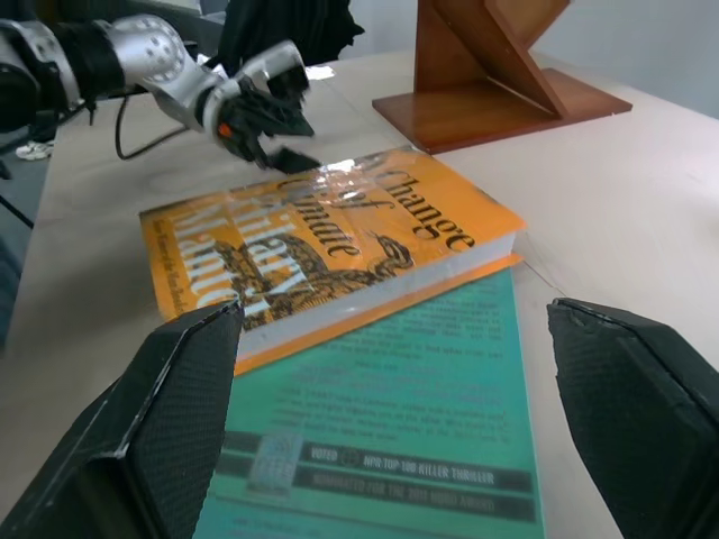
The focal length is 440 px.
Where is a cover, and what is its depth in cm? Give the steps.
Position in the image: (353, 240)
Edge pixels: (159, 300), (511, 211)
Apparent size = sqrt((511 - 159)^2 + (300 - 211)^2) = 363 px
Actual size ≈ 22.5 cm
Distance = focal length * actual size / apparent size = 440 * 22.5 / 363 = 27.3 cm
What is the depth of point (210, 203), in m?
0.320
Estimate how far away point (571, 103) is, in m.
0.529
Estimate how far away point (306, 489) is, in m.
0.191
